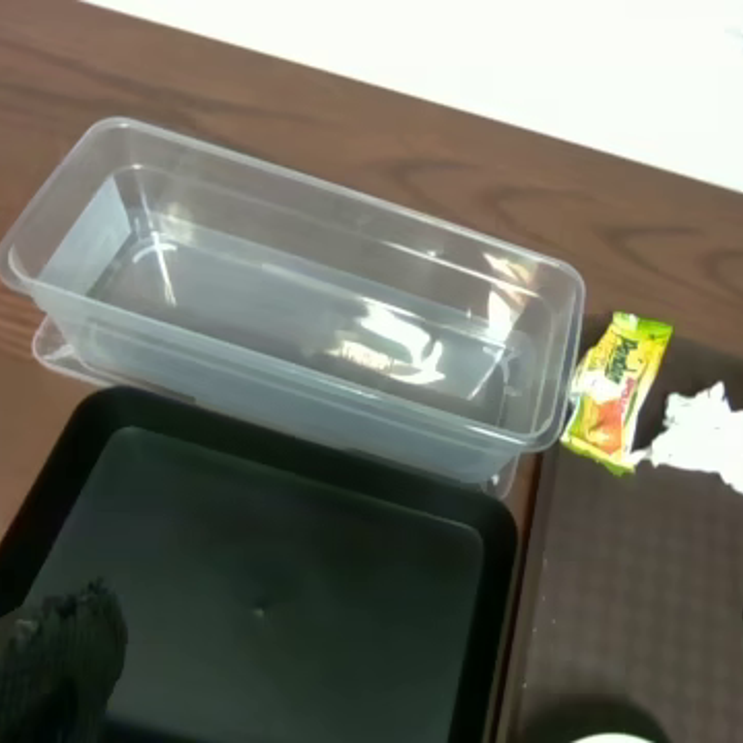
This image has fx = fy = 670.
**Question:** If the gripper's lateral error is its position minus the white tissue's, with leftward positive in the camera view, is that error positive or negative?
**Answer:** positive

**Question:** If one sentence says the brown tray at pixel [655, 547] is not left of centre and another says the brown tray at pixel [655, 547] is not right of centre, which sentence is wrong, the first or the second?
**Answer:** the second

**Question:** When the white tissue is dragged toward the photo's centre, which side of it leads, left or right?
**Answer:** left

